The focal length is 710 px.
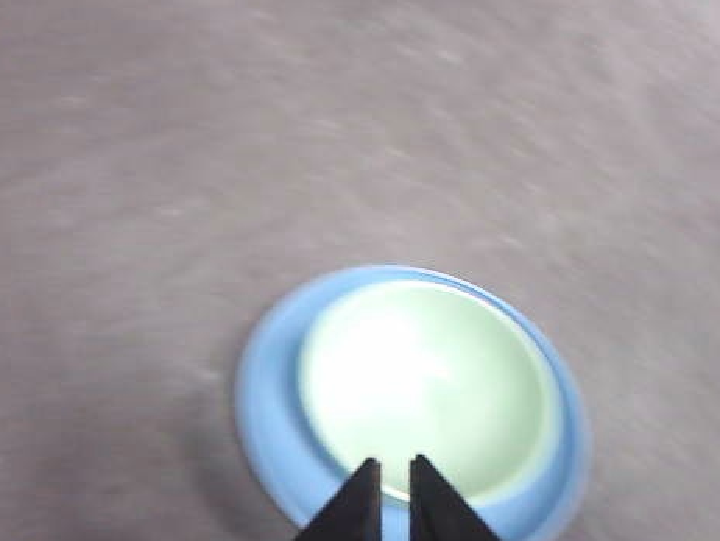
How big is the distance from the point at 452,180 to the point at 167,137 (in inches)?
8.79

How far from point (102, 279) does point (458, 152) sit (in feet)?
0.989

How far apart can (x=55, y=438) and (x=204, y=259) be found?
0.490ft

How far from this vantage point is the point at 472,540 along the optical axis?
8.9 centimetres

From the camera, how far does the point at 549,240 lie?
54.3 centimetres

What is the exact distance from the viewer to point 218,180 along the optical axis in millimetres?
534

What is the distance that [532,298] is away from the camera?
0.502 metres

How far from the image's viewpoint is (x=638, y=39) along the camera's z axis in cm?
76.3

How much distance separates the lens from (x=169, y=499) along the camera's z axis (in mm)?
375

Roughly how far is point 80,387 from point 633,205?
0.442 metres

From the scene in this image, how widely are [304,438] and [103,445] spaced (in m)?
0.108

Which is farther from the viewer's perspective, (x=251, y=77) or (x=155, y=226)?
(x=251, y=77)

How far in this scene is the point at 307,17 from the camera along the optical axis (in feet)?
2.269

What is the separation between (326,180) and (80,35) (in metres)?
0.253

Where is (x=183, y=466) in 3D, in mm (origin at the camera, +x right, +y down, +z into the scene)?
(-96, 108, 388)

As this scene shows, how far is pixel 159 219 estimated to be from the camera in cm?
50.2

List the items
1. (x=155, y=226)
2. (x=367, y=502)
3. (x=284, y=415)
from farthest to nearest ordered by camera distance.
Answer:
1. (x=155, y=226)
2. (x=284, y=415)
3. (x=367, y=502)

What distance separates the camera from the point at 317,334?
1.360ft

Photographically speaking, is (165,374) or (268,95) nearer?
(165,374)

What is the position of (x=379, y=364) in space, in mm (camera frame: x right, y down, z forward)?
(12, 58, 439)

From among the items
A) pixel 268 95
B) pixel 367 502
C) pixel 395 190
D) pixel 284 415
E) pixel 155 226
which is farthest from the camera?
pixel 268 95

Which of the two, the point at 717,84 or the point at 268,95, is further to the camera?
the point at 717,84

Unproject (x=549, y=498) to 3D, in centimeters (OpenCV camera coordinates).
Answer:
(10.6, 12.8, 38.7)
